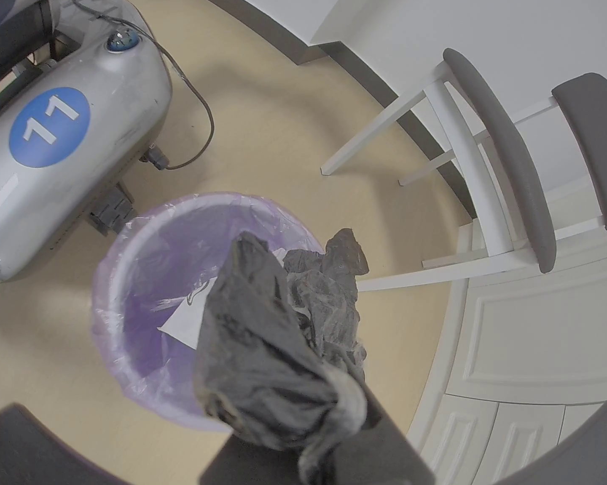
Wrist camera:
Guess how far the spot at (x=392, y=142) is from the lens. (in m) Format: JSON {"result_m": 0.866}
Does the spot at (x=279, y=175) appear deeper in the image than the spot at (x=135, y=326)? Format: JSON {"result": true}
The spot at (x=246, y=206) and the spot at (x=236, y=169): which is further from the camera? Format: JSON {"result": "spot at (x=236, y=169)"}
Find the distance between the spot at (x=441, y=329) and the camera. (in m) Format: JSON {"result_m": 0.716}
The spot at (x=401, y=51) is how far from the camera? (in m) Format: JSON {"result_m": 0.670}
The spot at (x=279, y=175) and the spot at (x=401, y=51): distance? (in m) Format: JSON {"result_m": 0.791}
